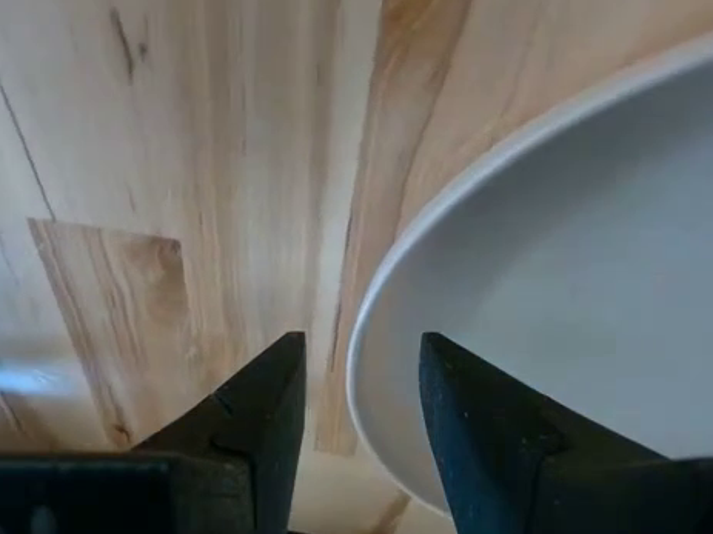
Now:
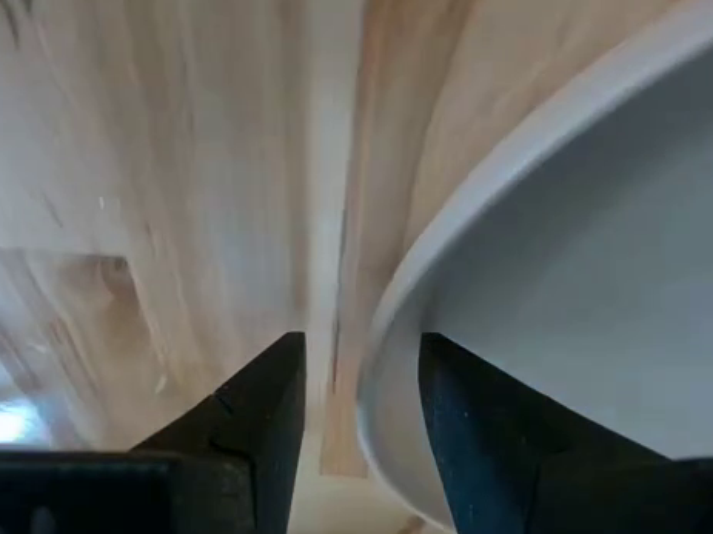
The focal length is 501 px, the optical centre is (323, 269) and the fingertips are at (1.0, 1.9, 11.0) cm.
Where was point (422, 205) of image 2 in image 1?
[407, 214]
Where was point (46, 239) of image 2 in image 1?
[122, 221]
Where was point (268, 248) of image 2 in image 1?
[290, 242]
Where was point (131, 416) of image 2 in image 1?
[161, 380]
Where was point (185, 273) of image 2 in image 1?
[223, 258]
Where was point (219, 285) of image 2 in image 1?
[248, 270]
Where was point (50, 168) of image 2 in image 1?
[136, 167]
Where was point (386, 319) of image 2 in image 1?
[376, 301]
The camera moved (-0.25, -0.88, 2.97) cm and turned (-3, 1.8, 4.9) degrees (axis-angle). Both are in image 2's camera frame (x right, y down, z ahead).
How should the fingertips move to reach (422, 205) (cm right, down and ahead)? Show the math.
Match in image 1: (407, 214)
Lens distortion: small
Corrected for the turn = (407, 214) rotated by (3, -1.8, -4.9) degrees = (385, 181)
Parallax in x = 385 − 422 = -37 px
Pixels from centre = 385 − 323 = 62 px
Depth = (focal length × move right − pixels from centre × move ahead) / parallax = (501 × (-0.25) − 62 × 2.97) / (-37) = (-125.25 − 184.14) / (-37) = -309.39 / (-37) = 8.4 cm
Right of the camera = (x − centre x) × depth / focal length = (422 − 323) × 8.4 / 501 = 1.7 cm
Down from the camera = (y − centre y) × depth / focal length = (205 − 269) × 8.4 / 501 = -1.1 cm
Offset = (right, down, depth) − fingertips = (1.7, -1.1, 8.4) − (1.0, 1.9, 11.0) = (0.7, -3.0, -2.6) cm
Would closing now pinch that exact spot? no
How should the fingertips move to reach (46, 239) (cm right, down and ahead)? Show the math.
Match in image 1: (122, 221)
Lens distortion: small
Corrected for the turn = (122, 221) rotated by (3, -1.8, -4.9) degrees = (98, 212)
Parallax in x = 98 − 46 = 52 px
Pixels from centre = 98 − 323 = -225 px
Depth = (focal length × move right − pixels from centre × move ahead) / parallax = (501 × (-0.25) − (-225) × 2.97) / 52 = (-125.25 − (-668.25)) / 52 = 543 / 52 = 10.4 cm
Right of the camera = (x − centre x) × depth / focal length = (46 − 323) × 10.4 / 501 = -5.8 cm
Down from the camera = (y − centre y) × depth / focal length = (239 − 269) × 10.4 / 501 = -0.6 cm
Offset = (right, down, depth) − fingertips = (-5.8, -0.6, 10.4) − (1.0, 1.9, 11.0) = (-6.8, -2.5, -0.6) cm
Would closing now pinch that exact spot? no
